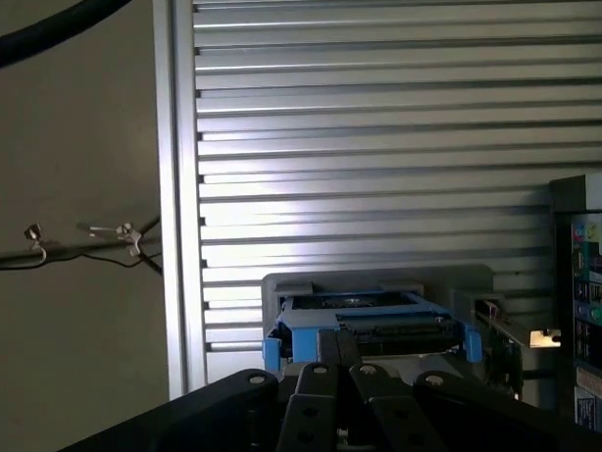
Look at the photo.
How far away from the viewer does the surface at [252, 222] sit? Answer in a sentence. -> Along the camera's viewing axis, the surface at [252, 222] is 36.7 centimeters out.
In this picture, how far from the camera is the surface at [215, 393]? Answer in a sentence. -> Relative to the camera, the surface at [215, 393] sits at a depth of 9.5 centimeters.
Farther one, the surface at [317, 118] or the surface at [420, 346]? Answer in a sentence. -> Between the surface at [420, 346] and the surface at [317, 118], the one that lies farther from the camera is the surface at [317, 118].
Tell me how far into the scene the surface at [107, 26] sits, measured from the camera. Answer in a sentence. -> From the lens, the surface at [107, 26] is about 127.1 centimeters away.
Range to the surface at [498, 275]? Answer in a sentence. -> The distance between the lens and the surface at [498, 275] is 36.4 centimeters.
How far is the surface at [307, 257] from where the picture was taken? Answer in a sentence. -> From the look of it, the surface at [307, 257] is 36.5 centimeters from the camera.
Can you measure the surface at [307, 257] to the surface at [252, 222]? Answer in a sentence. -> The real-world distance between the surface at [307, 257] and the surface at [252, 222] is approximately 6.2 centimeters.
What's the straight distance from the surface at [317, 118] over to the surface at [420, 346]? Reply in plain English. -> Straight-line distance, the surface at [317, 118] to the surface at [420, 346]: 23.6 centimeters.
